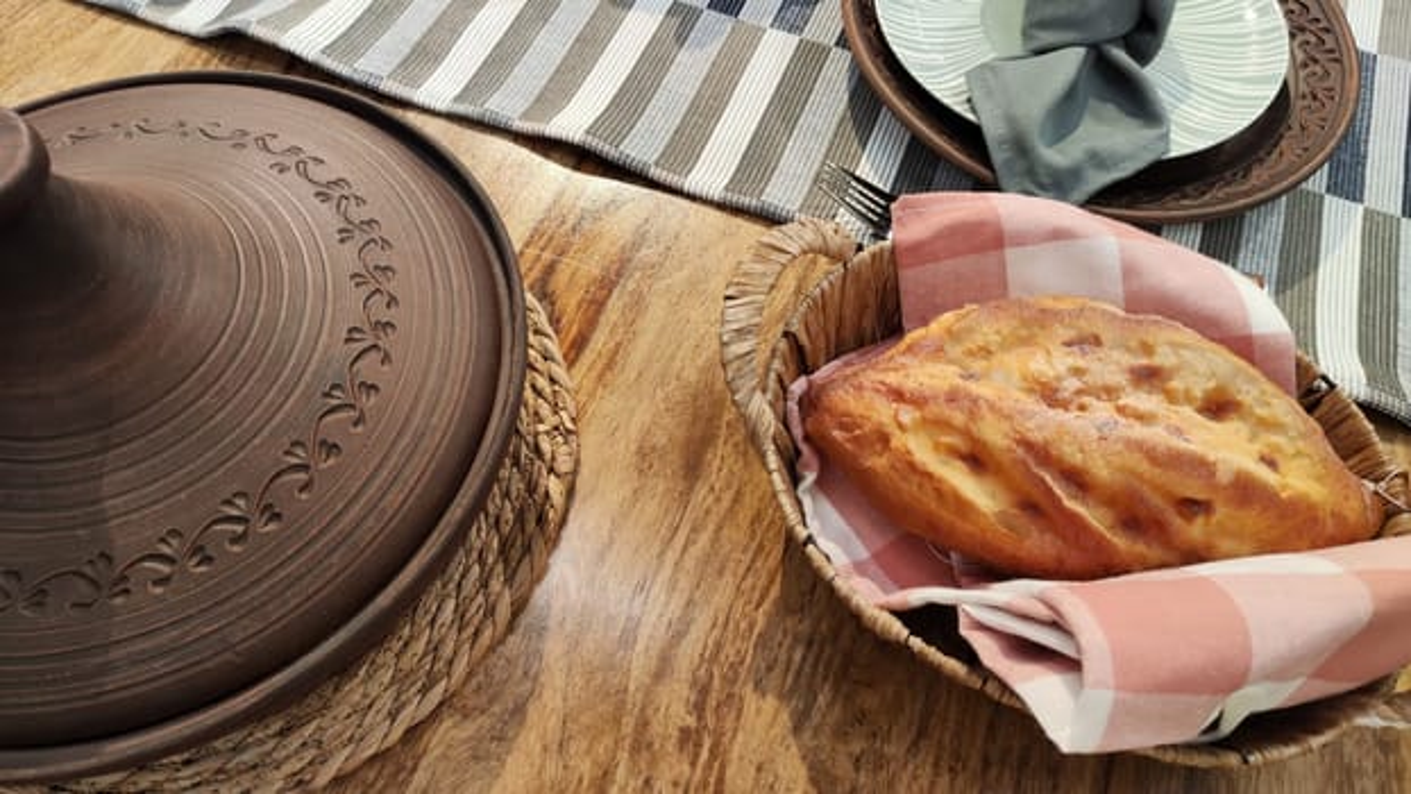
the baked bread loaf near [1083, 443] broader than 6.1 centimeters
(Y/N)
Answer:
Y
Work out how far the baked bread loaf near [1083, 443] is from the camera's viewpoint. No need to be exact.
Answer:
Around 53 centimeters.
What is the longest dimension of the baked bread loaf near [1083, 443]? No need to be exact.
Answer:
Approximately 23 centimeters.
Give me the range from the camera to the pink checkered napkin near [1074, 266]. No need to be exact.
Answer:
I'd estimate 61 centimeters.
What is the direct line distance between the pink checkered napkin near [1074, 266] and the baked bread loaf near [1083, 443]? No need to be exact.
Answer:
My estimate is 11 centimeters.
